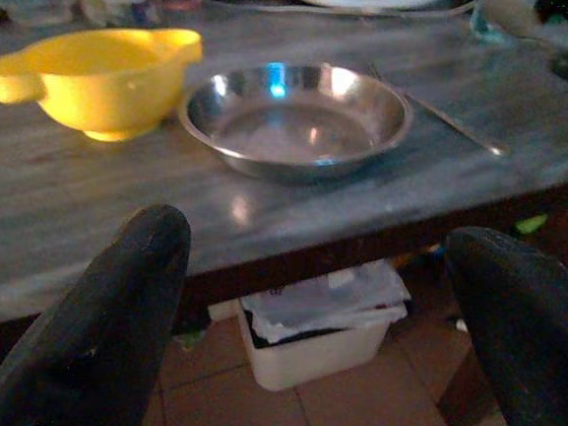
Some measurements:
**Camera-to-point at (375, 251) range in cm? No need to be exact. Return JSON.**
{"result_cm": 25}

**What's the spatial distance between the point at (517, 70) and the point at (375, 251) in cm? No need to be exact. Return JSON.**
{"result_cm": 32}

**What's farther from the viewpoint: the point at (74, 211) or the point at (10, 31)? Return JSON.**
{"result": "point at (10, 31)"}

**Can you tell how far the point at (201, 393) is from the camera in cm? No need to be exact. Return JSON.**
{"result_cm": 87}

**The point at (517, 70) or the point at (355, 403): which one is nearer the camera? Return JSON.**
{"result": "point at (517, 70)"}

